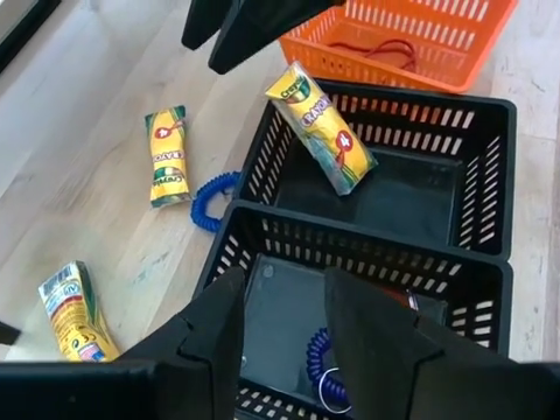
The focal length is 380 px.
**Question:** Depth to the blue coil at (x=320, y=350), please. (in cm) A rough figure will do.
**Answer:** 23cm

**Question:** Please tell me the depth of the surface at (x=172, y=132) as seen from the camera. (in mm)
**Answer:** 306mm

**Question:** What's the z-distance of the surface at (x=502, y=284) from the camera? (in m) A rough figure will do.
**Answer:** 0.20m

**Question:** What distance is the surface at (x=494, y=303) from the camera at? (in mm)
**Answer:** 197mm

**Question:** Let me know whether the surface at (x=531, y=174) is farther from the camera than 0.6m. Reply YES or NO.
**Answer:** NO

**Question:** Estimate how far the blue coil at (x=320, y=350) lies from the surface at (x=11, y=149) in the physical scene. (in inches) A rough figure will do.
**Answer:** 13in

